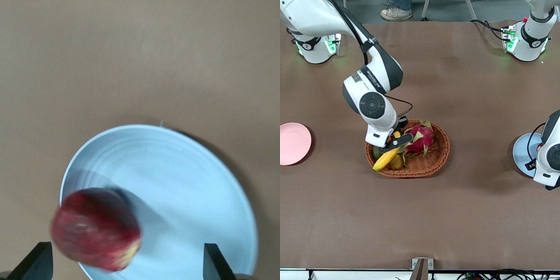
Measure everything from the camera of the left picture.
Moving straight along its axis, the tool tip reaches the level of the blue plate at pixel (195, 218) after 74 millimetres.
Relative to the end effector, the blue plate at pixel (195, 218) falls on the right.
